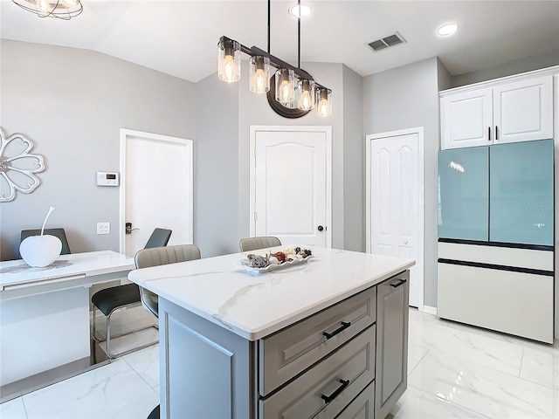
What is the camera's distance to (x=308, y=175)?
3.38 meters

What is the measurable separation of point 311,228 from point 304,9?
2123 millimetres

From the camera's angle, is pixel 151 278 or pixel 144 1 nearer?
pixel 151 278

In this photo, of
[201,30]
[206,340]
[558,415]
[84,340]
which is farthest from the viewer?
[201,30]

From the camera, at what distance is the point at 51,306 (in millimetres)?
2107

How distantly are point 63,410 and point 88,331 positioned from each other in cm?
61

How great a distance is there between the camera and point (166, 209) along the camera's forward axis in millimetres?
3723

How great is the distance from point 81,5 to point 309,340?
281cm

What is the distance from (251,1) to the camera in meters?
2.25

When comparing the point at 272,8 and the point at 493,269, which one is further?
the point at 493,269

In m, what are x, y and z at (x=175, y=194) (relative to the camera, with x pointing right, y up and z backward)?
(-1.37, 0.20, -3.81)

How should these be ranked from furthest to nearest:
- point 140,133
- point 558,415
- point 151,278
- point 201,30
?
point 140,133
point 201,30
point 558,415
point 151,278

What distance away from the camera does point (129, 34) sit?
8.99ft

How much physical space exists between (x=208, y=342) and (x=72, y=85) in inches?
123

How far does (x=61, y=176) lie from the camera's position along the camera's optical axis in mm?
2842

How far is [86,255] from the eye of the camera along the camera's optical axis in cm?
267

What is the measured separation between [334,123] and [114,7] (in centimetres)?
230

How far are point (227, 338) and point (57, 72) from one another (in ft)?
10.6

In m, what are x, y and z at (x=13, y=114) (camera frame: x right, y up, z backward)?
(-2.39, 0.85, -2.60)

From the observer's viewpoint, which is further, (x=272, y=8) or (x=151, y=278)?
(x=272, y=8)

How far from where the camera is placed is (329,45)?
2938 millimetres

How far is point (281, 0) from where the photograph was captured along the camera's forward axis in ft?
7.33

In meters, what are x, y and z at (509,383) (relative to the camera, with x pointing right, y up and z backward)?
(1.61, -1.22, -2.03)
